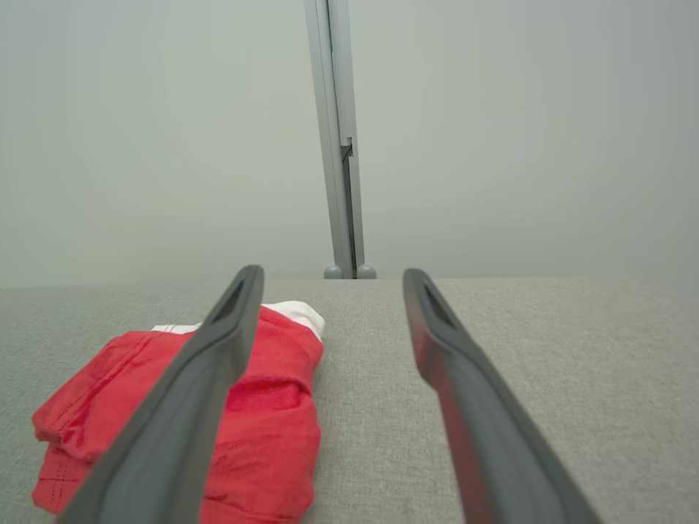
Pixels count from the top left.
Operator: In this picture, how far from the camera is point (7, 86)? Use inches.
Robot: 26.1 inches
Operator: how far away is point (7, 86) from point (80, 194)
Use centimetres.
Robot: 24.7 centimetres
